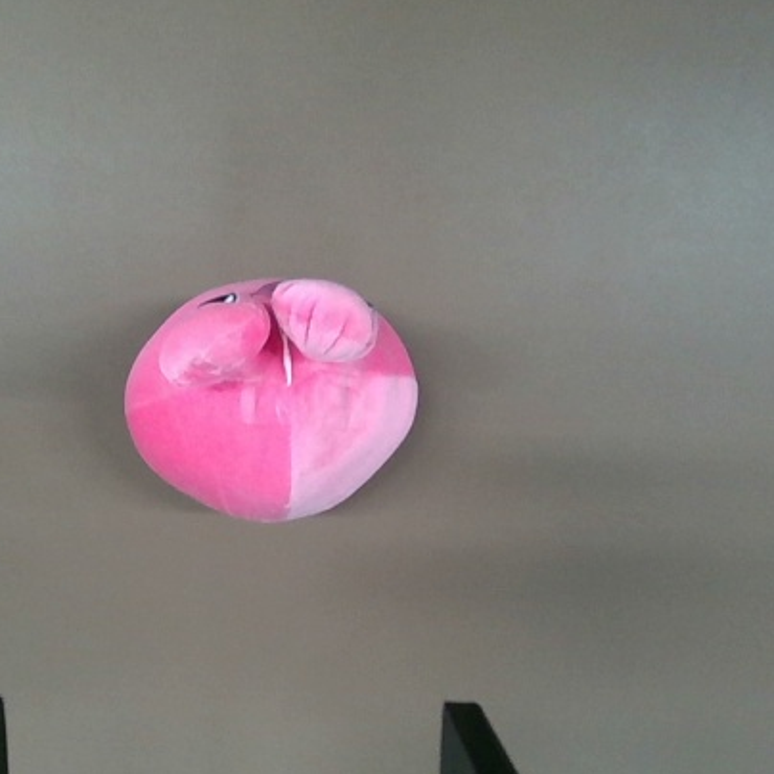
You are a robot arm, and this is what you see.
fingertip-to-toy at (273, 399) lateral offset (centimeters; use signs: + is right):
0.9
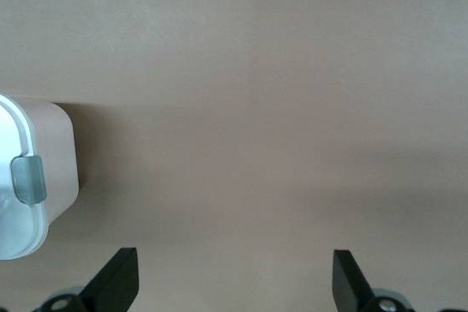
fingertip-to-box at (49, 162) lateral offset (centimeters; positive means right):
-29.8
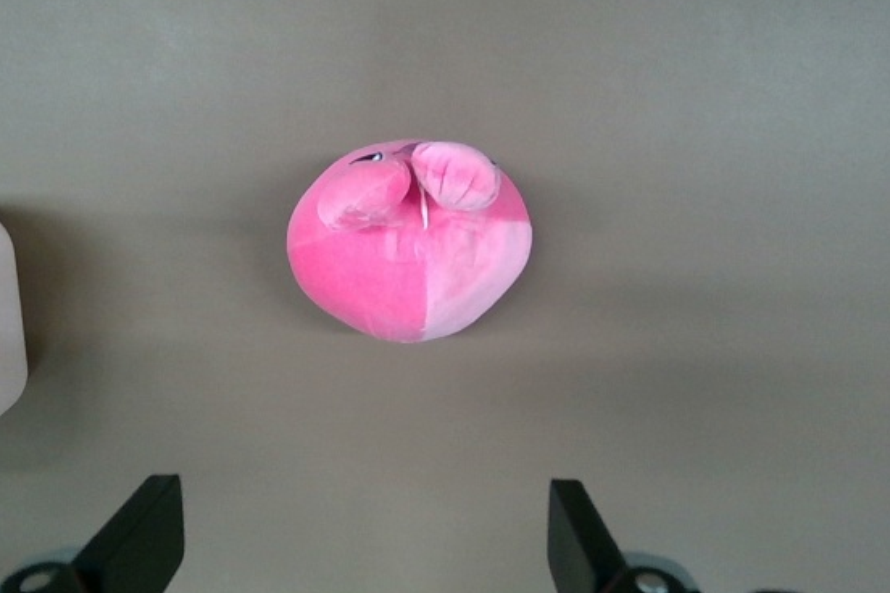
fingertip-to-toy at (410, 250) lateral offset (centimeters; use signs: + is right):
1.1
